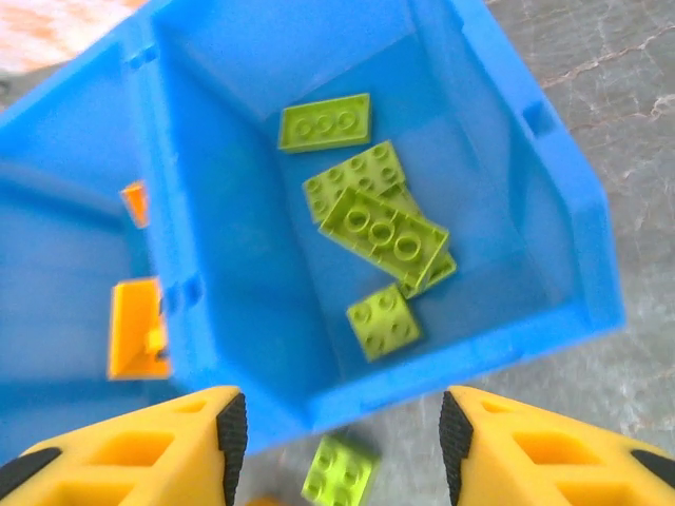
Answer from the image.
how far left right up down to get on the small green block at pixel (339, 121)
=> Left 0.2 centimetres / up 2.9 centimetres.
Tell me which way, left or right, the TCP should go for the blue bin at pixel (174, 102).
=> Left.
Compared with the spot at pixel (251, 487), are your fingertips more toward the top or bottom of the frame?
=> Top.
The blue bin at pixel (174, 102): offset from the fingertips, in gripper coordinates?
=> Left 8.5 centimetres / up 4.9 centimetres / forward 15.0 centimetres.
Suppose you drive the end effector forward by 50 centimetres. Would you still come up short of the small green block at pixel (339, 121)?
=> No.
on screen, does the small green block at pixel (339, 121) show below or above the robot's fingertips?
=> Above.
